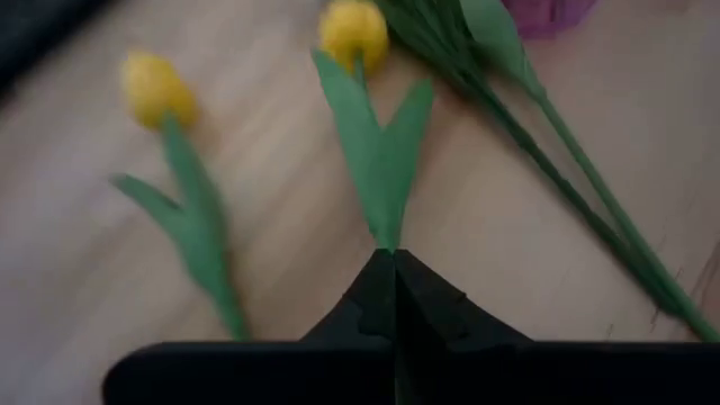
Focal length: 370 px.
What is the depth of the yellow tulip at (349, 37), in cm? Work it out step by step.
Real span ≈ 3.5 cm
Endpoints: (320, 37), (387, 37)
Apparent span = 387 - 320 = 67 px
Depth = focal length × real span / apparent span = 370 × 3.5 / 67 = 19.3 cm
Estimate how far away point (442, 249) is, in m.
0.152
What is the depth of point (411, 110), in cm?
17.8
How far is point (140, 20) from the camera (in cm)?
25.6
